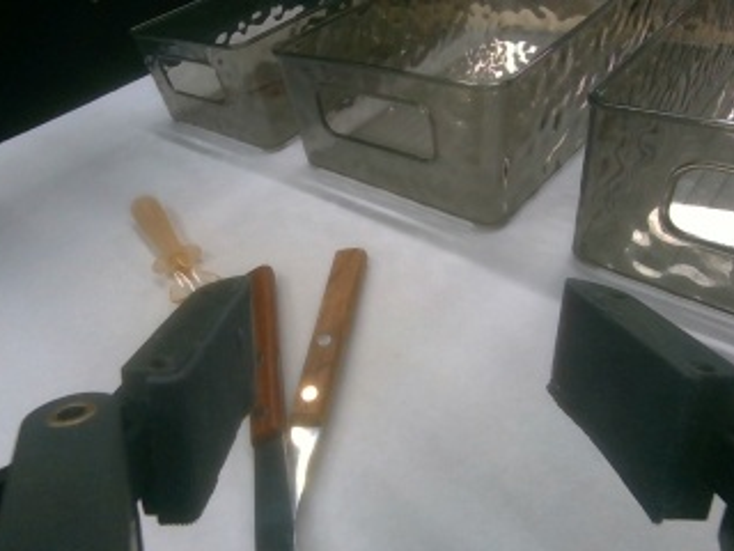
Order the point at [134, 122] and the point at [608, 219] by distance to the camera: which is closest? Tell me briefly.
The point at [608, 219] sits closer.
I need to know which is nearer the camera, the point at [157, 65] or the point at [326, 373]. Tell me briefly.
That's the point at [326, 373].
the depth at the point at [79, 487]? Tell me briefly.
0.051 m, roughly.
